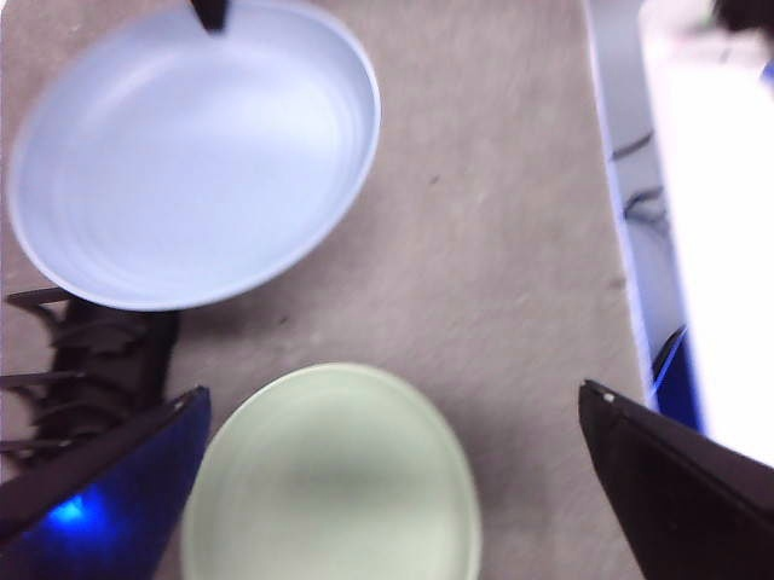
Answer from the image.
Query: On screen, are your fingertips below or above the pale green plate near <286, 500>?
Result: The fingertips appear above the pale green plate near <286, 500> in the picture.
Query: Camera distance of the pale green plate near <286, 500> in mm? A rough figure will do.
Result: About 80 millimeters from the camera.
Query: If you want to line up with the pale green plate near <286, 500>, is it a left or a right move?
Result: It's left for the pale green plate near <286, 500>.
